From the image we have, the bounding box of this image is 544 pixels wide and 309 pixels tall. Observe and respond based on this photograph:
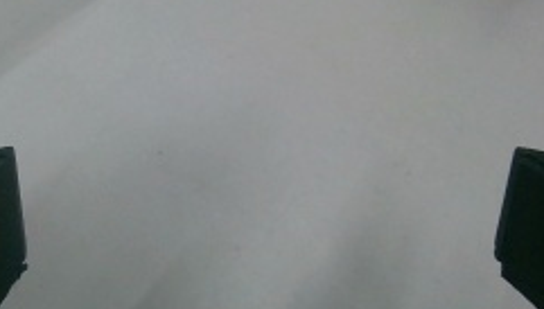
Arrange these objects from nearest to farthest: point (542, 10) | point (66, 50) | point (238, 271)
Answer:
point (238, 271) < point (66, 50) < point (542, 10)

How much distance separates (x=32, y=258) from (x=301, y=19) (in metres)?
0.137

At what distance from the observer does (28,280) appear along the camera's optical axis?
12.5cm

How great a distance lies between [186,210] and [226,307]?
31 millimetres

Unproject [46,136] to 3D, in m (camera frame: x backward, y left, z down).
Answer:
(-0.151, 0.073, -0.006)

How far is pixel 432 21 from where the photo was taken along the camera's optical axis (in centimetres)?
21.6

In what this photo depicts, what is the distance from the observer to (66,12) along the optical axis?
7.28 inches

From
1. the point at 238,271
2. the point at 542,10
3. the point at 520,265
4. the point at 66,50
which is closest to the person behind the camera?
the point at 520,265

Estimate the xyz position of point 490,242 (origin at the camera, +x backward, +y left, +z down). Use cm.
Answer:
(-15.7, -6.5, 2.6)

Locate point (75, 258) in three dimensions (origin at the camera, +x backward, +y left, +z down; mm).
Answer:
(-131, 54, 29)

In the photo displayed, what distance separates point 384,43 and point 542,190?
130mm

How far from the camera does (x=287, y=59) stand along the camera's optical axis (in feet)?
0.619

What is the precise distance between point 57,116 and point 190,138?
0.045 metres

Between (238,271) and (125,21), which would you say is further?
(125,21)

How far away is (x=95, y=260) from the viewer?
0.131 metres

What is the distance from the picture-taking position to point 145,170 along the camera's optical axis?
0.150 metres

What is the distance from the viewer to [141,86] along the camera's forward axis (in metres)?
0.169

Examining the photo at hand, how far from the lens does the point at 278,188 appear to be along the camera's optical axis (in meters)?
0.155

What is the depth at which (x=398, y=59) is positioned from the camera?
198 mm

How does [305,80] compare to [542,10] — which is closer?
[305,80]

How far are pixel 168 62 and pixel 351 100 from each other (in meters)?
0.068

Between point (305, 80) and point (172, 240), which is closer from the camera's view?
point (172, 240)

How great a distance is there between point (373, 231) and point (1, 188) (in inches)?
4.26
